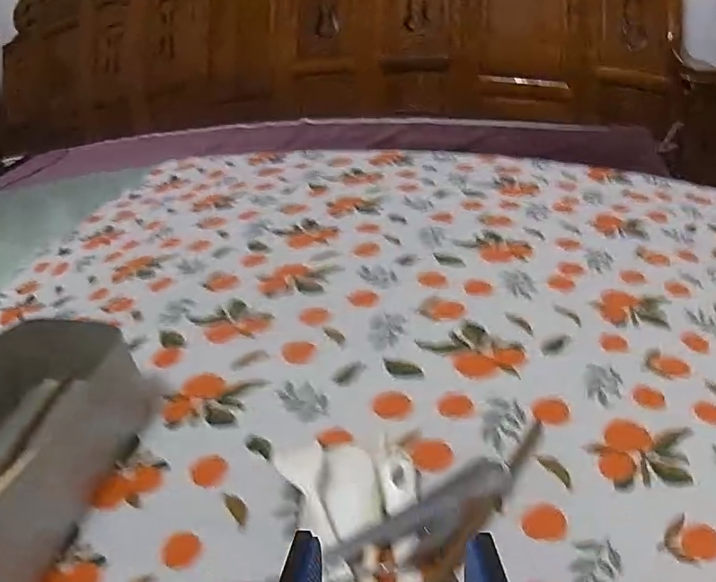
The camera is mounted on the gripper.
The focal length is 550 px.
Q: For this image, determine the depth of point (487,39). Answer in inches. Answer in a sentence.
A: Relative to the camera, point (487,39) sits at a depth of 45.5 inches.
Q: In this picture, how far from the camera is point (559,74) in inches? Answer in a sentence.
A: The estimated depth of point (559,74) from the camera is 44.2 inches.
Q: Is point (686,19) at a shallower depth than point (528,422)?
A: No
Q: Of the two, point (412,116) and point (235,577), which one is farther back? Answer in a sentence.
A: Comparing point (235,577) and point (412,116), the more distant object is point (412,116).
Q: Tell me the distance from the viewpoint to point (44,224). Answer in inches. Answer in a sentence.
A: Along the camera's viewing axis, point (44,224) is 26.2 inches out.
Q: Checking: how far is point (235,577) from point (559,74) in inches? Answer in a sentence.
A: The segment joining point (235,577) and point (559,74) has a length of 47.5 inches.
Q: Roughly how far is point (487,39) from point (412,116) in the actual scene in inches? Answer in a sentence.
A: The direct distance between point (487,39) and point (412,116) works out to 10.1 inches.
